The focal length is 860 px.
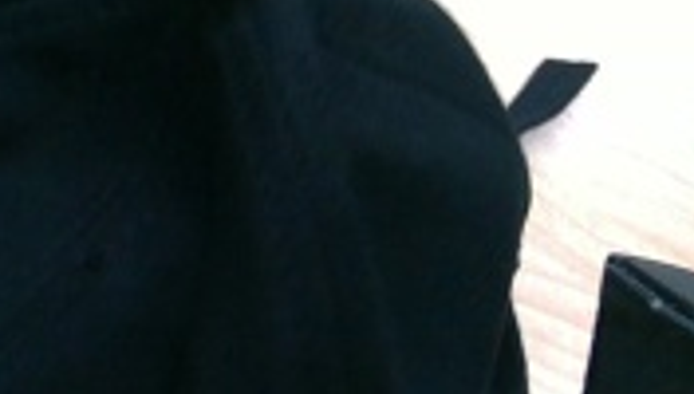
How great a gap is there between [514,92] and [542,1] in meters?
0.04

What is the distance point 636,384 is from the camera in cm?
9.3

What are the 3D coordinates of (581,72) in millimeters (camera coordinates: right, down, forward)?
(73, -39, 296)

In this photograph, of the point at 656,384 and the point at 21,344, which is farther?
the point at 21,344

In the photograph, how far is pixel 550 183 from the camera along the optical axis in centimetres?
27.3

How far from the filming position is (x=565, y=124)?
0.933ft

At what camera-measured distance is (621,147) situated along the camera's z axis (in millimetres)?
290

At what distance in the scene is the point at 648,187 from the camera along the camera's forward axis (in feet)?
0.94

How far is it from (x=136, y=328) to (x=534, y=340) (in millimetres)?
124

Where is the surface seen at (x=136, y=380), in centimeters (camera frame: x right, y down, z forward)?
(-4.2, 3.7, 16.7)

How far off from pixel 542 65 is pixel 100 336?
0.586 ft

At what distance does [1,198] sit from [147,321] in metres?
0.04

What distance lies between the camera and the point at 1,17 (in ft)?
0.49

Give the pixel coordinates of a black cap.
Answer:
(139, 210)

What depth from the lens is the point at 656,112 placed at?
0.990 feet

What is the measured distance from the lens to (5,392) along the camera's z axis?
0.16 m
